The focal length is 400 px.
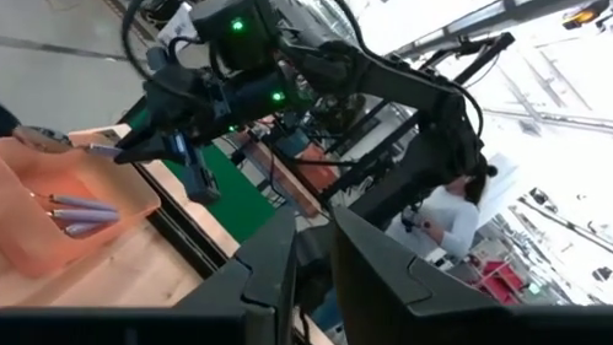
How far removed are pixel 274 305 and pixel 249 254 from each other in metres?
0.018

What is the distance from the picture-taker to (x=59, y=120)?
2192 mm

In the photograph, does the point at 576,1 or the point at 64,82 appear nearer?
the point at 576,1

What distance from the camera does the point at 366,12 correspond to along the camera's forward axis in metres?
4.568

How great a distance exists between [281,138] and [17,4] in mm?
2520

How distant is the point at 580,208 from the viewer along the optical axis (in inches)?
165.05

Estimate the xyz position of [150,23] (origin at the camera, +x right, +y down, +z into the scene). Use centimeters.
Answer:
(-216.1, -205.8, 527.1)

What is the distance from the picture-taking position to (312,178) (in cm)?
183.1

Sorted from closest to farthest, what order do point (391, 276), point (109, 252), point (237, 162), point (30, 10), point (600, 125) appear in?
point (391, 276), point (109, 252), point (237, 162), point (30, 10), point (600, 125)

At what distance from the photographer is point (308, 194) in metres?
1.681

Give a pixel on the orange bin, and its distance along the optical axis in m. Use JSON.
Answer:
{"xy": [43, 221], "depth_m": 0.340}

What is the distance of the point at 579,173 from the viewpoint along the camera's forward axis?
13.207 ft

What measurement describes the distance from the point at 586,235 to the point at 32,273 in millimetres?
4754

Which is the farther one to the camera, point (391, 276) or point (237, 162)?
point (237, 162)

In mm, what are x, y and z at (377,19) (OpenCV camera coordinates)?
(817, -1779, 4594)

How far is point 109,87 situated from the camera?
10.159ft

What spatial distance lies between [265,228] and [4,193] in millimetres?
365

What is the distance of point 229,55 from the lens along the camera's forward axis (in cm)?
37.6
